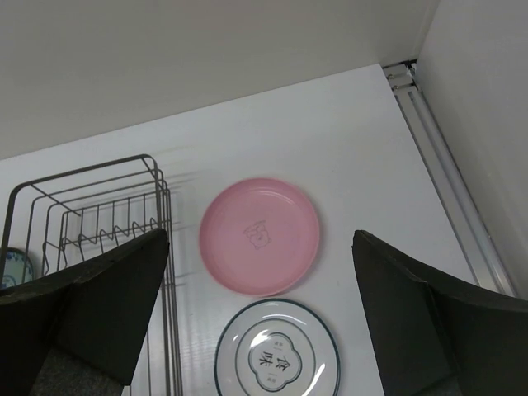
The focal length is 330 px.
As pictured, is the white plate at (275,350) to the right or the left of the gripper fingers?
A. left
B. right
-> B. right
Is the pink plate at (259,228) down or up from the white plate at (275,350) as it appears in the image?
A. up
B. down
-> A. up
